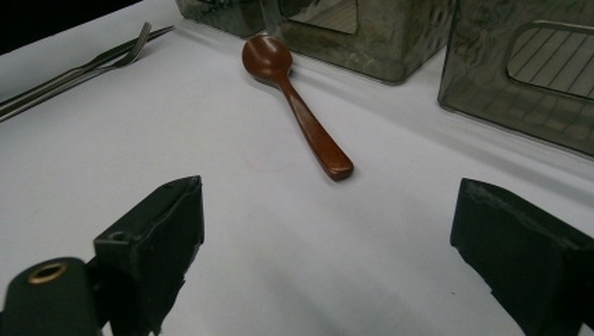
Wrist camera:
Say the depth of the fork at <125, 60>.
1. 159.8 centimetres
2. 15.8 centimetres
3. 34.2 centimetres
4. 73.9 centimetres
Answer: 3
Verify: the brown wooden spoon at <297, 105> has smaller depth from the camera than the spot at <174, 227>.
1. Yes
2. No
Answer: 2
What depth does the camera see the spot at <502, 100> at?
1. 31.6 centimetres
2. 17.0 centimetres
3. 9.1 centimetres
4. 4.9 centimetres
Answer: 2
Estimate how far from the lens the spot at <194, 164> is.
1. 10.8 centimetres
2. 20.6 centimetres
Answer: 2
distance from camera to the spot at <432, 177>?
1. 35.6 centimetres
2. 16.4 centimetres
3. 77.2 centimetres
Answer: 2
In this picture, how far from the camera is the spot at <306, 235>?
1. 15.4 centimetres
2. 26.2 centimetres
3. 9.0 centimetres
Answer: 1
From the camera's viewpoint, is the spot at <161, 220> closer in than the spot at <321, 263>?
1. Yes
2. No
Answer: 1
